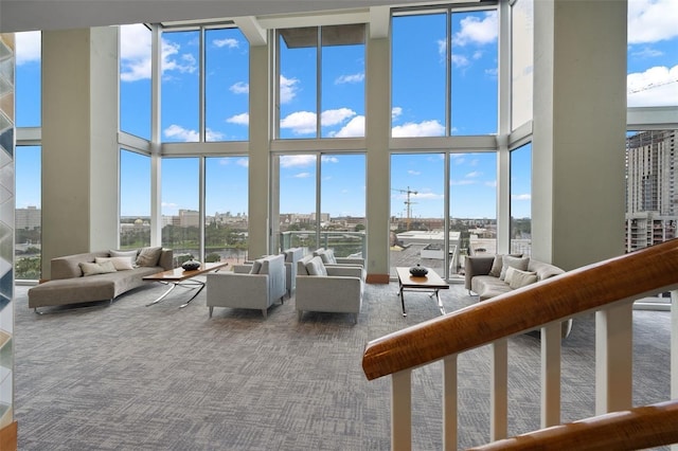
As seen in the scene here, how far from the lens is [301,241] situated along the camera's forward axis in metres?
7.11

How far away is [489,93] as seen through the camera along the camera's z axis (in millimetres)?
6500

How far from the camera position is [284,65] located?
712cm

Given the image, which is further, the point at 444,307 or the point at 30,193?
the point at 30,193

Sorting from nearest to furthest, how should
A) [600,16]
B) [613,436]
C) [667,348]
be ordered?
[613,436], [667,348], [600,16]

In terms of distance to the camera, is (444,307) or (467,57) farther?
(467,57)

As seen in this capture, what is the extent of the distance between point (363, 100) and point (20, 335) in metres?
6.46

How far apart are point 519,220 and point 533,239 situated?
915mm

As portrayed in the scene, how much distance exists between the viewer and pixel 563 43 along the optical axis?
4.34 m

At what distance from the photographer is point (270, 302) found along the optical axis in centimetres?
422

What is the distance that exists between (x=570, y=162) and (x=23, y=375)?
639 centimetres

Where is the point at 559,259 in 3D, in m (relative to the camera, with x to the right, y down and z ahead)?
(3.05, 0.48, 4.43)

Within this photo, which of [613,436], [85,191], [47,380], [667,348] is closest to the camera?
[613,436]

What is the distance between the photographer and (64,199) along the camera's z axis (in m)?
5.83

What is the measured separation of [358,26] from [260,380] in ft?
22.6

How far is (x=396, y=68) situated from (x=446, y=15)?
1432 millimetres

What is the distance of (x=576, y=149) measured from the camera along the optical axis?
4355mm

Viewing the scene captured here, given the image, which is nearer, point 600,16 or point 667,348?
point 667,348

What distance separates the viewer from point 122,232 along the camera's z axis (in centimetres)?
662

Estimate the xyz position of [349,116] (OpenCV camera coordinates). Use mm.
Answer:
(216, -2325, 6855)

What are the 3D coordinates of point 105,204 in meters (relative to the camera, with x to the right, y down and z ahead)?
(-4.49, -0.40, 6.15)

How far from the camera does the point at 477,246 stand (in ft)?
21.5

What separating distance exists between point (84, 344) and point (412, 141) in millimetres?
6037
